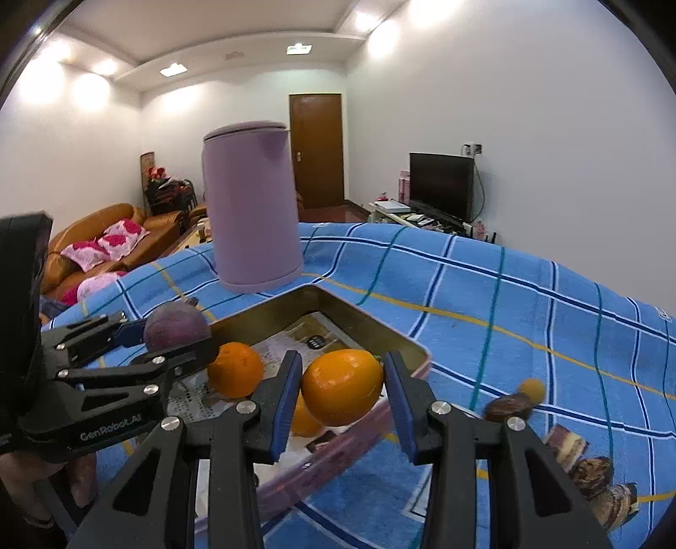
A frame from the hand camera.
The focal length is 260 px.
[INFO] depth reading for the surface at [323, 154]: 3.87 metres.
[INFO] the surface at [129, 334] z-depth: 0.14 metres.
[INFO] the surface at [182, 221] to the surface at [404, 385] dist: 3.60 metres.
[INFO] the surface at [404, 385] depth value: 0.09 metres.
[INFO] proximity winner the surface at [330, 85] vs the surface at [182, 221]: The surface at [182, 221].
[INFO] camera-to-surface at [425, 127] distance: 1.86 metres.
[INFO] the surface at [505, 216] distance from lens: 1.32 metres.
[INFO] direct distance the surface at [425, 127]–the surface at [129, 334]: 2.43 metres.
